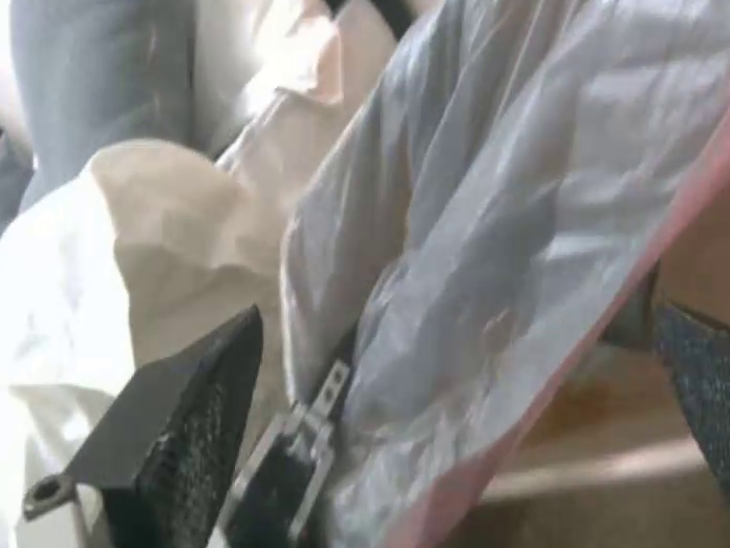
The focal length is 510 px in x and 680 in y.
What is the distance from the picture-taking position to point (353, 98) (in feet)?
1.72

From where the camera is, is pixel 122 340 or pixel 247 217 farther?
pixel 247 217

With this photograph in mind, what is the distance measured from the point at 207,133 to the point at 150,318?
8.97 inches

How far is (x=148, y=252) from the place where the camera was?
1.030 feet

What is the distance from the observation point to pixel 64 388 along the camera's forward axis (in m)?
0.34

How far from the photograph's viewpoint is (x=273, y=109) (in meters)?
0.46

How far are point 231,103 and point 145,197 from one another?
189 millimetres

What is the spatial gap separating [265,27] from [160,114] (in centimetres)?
11.1

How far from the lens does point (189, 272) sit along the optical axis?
346 millimetres

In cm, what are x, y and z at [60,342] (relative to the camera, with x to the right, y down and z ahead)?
(-18.5, 3.2, 32.5)

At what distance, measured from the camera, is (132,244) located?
0.30 meters

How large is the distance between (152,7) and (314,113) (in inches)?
5.78

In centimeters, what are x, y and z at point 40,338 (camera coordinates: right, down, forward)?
(-20.0, 3.1, 33.2)

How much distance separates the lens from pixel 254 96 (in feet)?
1.58

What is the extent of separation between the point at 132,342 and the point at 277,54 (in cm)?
26.6

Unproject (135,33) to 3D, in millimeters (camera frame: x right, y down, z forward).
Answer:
(-189, -150, 450)

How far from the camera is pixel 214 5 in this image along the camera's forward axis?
48.9 centimetres

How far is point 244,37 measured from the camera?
0.49 meters

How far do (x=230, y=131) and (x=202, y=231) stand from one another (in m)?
0.15
